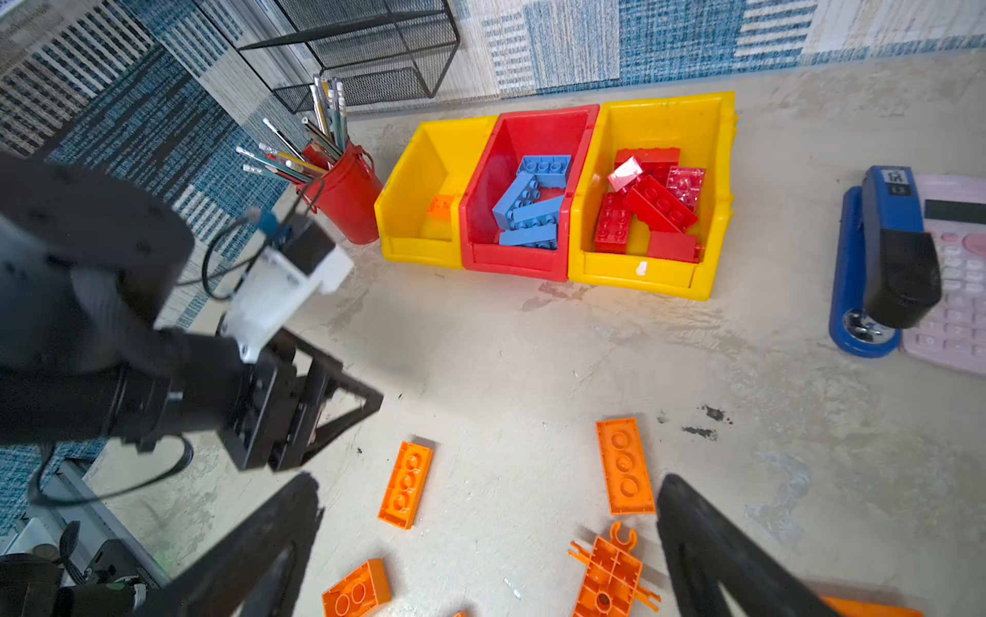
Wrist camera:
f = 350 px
### In the wrist cam view, is the plain yellow bin at (689, 123) up or down from where the gripper points, and by how much in cm?
up by 8.2cm

### For the fingers to point straight at the red plastic bin at (529, 133), how much horizontal and vertical travel is needed in cm?
right by 5.6cm, up by 7.0cm

### Fingertips to the orange studded plastic brick at (624, 466), what's the distance in cm?
about 21.9cm

### gripper to the plain yellow bin at (689, 123): go left or go right?
right

### gripper pushed 15cm where it points... still short of the plain yellow bin at (689, 123)? Return a boolean.
true

### Along the approach axis only, how far from the fingertips to the red plastic bin at (529, 133) in cm?
about 39.9cm

